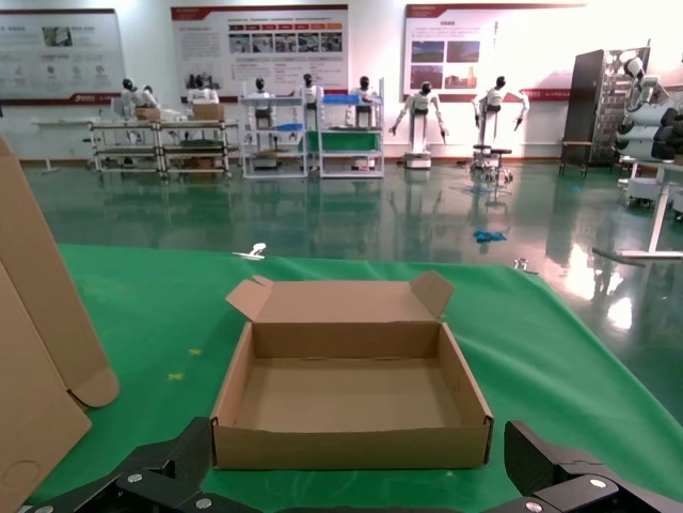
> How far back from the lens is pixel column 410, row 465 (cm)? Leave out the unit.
36.2
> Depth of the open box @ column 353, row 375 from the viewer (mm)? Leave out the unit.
492
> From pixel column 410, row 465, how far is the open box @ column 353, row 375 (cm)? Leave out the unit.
14.4
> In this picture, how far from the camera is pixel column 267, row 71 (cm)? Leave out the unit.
559.3
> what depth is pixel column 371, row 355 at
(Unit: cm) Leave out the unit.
52.5
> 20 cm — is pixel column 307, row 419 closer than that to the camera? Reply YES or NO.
NO
